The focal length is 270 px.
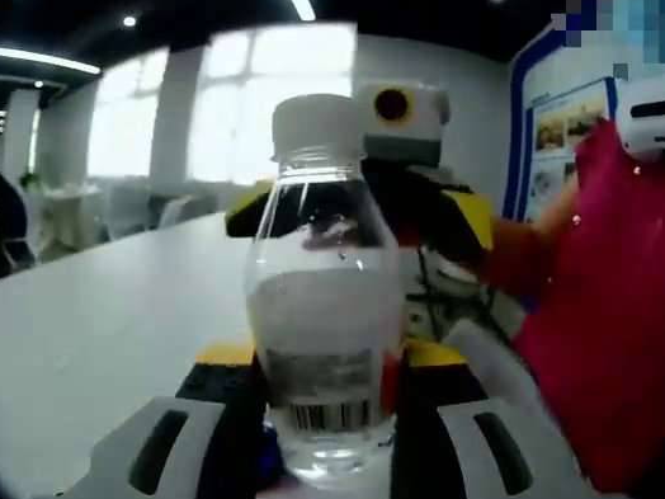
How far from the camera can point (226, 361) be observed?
8.7cm

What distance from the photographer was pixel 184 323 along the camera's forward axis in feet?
1.80

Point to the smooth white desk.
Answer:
(51, 335)

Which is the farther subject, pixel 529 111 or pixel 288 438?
pixel 529 111

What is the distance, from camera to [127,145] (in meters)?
2.65

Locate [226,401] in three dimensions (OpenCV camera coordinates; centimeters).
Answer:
(-3.1, 4.6, 6.7)

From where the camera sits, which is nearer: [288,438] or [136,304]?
[288,438]

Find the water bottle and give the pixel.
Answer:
(321, 310)

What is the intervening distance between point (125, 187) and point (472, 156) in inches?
129.49

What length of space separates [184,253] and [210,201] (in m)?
1.90

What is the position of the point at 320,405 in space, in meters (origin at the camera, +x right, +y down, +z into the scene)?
(-0.004, 0.053, 0.081)

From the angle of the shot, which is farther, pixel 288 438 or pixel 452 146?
pixel 452 146

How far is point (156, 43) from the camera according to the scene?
222.8cm

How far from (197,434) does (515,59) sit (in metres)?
3.06

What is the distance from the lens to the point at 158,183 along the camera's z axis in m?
2.70

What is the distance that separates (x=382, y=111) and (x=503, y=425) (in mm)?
195

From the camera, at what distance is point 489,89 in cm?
195.5

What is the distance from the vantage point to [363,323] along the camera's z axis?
0.07m

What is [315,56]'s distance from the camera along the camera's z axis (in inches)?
84.91
